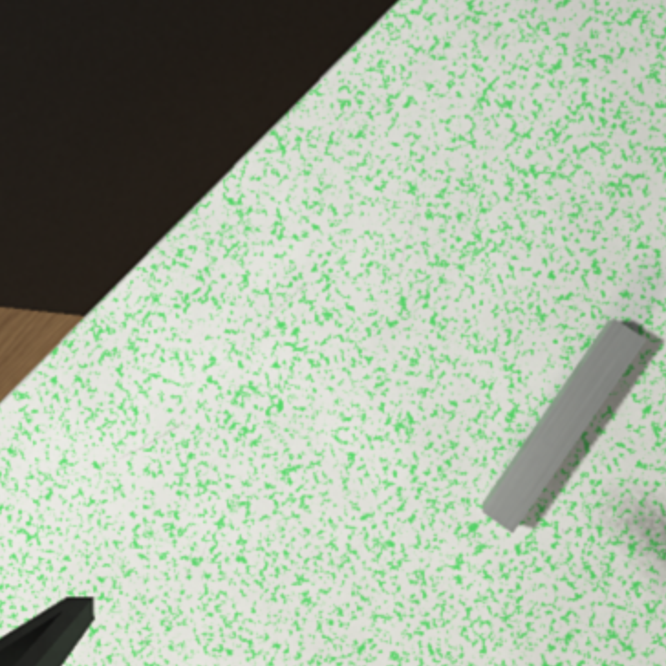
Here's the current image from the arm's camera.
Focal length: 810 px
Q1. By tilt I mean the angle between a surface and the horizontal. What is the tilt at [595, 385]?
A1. 0 deg

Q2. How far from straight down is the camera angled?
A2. 11 deg

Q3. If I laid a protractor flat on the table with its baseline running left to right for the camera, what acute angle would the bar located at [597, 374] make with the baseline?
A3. 55 deg

